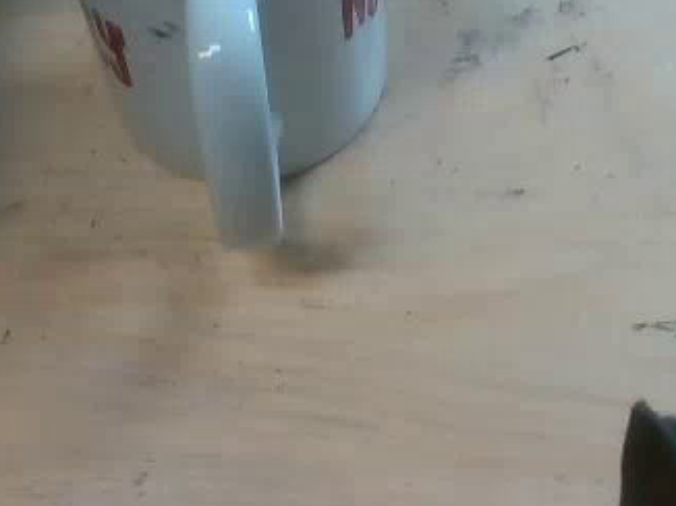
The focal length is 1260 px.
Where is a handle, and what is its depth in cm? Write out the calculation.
Position in the image: (227, 73)
Edge pixels: (196, 108), (265, 98)
Size in pixels = √((265 - 196)² + (108 - 98)²) = 70 px
Actual size ≈ 1.5 cm
Distance from the camera = focal length × actual size / size in pixels = 1260 × 1.5 / 70 = 27.0 cm
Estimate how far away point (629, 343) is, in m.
0.304
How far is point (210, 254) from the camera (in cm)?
34.1
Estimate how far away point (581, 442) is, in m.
0.291
